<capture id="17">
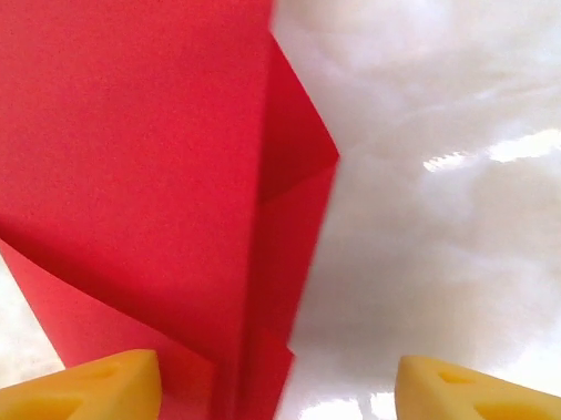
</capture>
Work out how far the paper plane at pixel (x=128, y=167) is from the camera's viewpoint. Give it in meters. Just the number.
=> 0.108
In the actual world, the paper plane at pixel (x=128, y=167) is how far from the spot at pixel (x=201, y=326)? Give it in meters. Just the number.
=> 0.044
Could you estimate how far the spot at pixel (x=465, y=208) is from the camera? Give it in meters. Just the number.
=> 0.101
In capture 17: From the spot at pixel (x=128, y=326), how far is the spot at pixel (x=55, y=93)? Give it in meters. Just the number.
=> 0.063
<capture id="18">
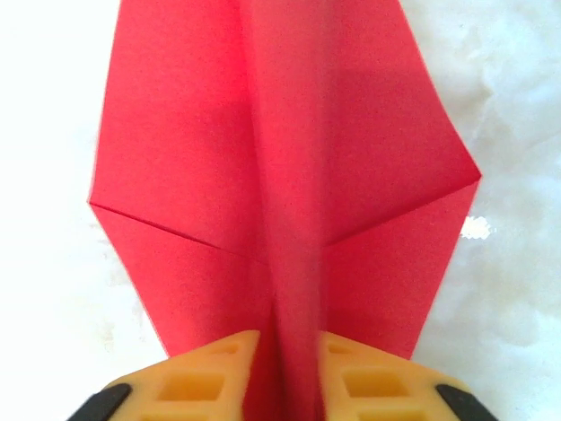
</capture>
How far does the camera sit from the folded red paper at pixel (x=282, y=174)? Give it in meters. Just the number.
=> 0.090
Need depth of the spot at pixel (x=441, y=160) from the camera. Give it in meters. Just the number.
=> 0.090
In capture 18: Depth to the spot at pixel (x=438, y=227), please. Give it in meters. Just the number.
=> 0.091
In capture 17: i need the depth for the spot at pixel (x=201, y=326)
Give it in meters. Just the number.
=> 0.107
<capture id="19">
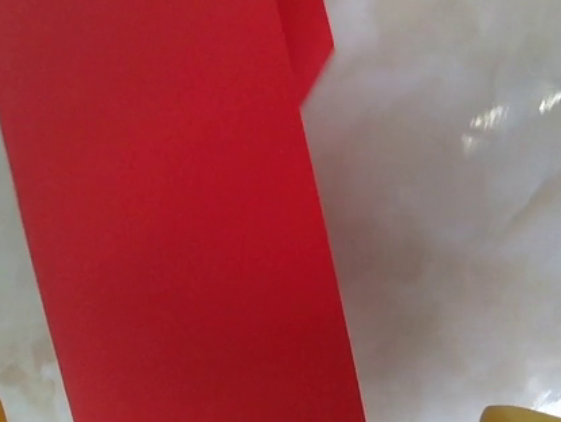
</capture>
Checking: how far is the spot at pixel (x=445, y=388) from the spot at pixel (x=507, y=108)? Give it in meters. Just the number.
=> 0.070
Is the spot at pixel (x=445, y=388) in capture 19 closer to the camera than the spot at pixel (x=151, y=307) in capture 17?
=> no
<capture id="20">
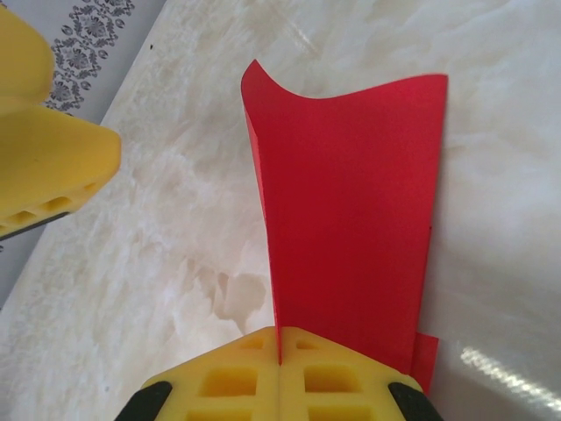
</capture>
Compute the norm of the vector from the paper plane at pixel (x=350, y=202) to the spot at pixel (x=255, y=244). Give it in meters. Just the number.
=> 0.059
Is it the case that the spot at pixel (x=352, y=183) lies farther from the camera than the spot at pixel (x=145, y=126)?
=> no
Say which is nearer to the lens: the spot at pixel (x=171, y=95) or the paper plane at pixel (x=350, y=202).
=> paper plane at pixel (x=350, y=202)
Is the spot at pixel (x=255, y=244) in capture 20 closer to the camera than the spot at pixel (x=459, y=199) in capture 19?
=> no
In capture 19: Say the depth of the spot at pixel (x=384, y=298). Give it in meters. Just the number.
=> 0.138
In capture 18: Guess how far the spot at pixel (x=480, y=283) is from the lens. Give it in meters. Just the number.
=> 0.092
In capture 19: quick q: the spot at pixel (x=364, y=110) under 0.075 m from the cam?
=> no
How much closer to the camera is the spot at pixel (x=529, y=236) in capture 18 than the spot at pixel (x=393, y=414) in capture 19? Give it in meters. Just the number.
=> 0.049
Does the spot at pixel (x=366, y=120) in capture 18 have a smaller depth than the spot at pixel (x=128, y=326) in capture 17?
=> yes
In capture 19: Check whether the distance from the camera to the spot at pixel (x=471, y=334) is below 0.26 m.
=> yes
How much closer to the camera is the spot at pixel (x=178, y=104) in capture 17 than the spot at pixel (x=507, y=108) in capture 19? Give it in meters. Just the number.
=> 0.025
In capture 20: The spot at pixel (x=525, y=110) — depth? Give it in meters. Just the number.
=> 0.108
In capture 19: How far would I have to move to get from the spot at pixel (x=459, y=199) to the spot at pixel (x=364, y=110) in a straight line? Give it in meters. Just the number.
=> 0.032
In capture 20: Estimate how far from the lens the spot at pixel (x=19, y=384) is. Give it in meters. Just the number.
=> 0.332
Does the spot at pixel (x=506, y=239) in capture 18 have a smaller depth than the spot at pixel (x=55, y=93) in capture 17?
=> yes
